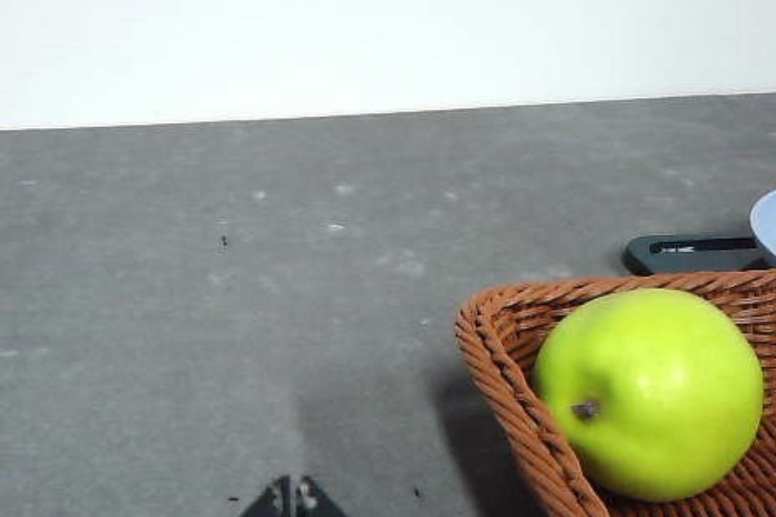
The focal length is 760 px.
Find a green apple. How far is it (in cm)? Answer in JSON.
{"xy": [644, 374], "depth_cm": 23.8}
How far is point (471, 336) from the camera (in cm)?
28.3
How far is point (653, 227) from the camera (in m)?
0.514
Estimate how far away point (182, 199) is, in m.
0.571
